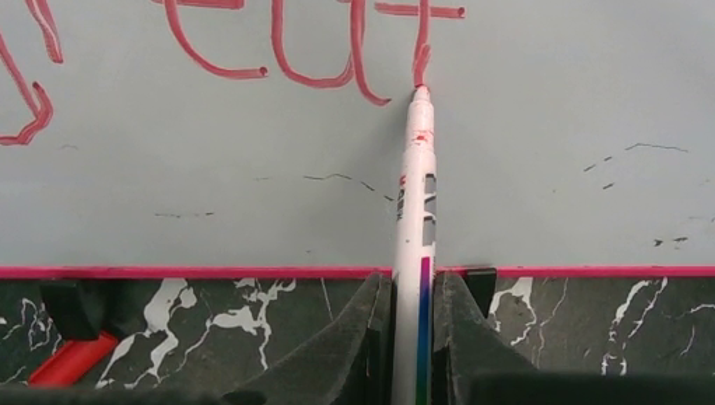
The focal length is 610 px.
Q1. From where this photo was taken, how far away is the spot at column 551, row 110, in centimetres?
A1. About 18.8 centimetres from the camera.

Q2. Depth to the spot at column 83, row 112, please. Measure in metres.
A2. 0.200 metres from the camera.

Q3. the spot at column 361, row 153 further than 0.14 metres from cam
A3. yep

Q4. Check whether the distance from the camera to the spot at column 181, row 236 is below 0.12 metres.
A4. nope

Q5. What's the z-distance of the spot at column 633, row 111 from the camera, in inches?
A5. Roughly 7.3 inches.

